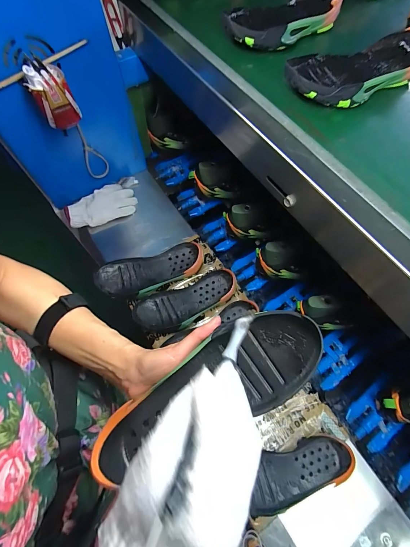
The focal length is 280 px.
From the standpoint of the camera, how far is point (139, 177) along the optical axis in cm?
84.5

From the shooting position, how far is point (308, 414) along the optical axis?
0.575m

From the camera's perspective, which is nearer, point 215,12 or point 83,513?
point 83,513

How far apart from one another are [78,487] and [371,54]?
0.706 metres

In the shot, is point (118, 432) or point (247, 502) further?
point (118, 432)

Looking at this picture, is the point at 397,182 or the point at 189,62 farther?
the point at 189,62

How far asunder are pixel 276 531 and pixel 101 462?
41.4 cm

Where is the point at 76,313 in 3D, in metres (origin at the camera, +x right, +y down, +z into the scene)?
(-0.155, 0.048, 0.356)

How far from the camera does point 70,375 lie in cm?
37.7

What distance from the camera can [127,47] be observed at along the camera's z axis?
23.63 inches

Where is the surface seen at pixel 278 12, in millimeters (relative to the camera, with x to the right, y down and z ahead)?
(128, -449, 461)

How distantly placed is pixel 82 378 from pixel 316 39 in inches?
26.76

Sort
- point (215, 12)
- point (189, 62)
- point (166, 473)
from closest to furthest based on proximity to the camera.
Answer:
point (166, 473) → point (189, 62) → point (215, 12)

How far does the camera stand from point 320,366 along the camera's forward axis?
63.8cm

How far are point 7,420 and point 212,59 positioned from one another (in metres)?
0.531

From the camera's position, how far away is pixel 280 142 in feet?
1.210

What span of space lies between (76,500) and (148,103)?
0.837 m

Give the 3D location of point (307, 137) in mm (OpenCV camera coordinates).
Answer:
(143, -188, 376)

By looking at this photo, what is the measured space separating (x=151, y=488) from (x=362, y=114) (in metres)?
0.499

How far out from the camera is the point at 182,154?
2.935 ft

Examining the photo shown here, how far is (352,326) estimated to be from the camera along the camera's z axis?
617 millimetres

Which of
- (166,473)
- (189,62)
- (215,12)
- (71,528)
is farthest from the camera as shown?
(215,12)

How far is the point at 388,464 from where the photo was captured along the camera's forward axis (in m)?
0.712
